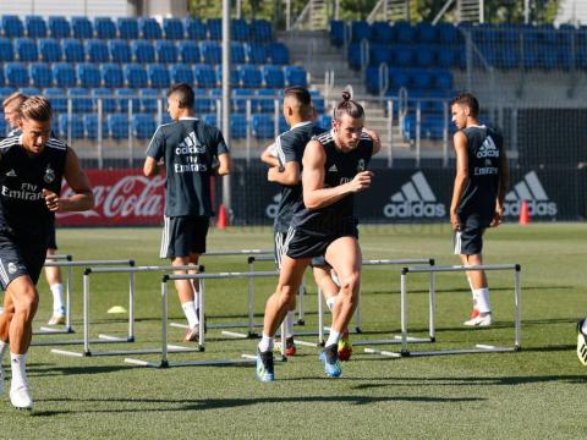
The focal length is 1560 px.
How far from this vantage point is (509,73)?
43.0 meters

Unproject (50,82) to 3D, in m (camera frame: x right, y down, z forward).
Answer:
(-5.88, -3.33, 37.87)

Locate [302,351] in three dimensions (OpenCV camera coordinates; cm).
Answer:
(7, 104, 1235)

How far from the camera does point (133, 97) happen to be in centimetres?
3485

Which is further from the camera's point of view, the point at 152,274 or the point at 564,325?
the point at 152,274

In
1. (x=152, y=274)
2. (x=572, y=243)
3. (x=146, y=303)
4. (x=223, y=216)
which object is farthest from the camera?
(x=223, y=216)

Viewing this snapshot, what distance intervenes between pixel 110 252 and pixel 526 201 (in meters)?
15.2

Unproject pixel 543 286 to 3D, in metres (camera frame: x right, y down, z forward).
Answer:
(3.01, 0.80, 18.71)

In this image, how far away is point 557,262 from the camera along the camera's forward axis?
22993mm

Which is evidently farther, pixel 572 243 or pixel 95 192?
pixel 95 192

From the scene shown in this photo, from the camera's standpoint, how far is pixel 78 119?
3604 cm

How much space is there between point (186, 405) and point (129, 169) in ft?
83.2

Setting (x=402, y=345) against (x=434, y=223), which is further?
(x=434, y=223)

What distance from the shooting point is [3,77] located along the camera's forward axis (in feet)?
123

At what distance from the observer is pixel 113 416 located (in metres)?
9.08

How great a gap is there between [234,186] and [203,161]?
2220 centimetres

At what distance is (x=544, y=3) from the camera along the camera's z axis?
50013 mm

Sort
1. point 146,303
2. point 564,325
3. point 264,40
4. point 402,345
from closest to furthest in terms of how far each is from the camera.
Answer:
point 402,345 < point 564,325 < point 146,303 < point 264,40

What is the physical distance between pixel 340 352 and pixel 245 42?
31.6 metres

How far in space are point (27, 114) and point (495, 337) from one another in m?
5.44

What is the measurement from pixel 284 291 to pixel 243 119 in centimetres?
2722

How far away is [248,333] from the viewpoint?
13.6m

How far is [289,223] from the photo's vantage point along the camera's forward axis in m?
11.7
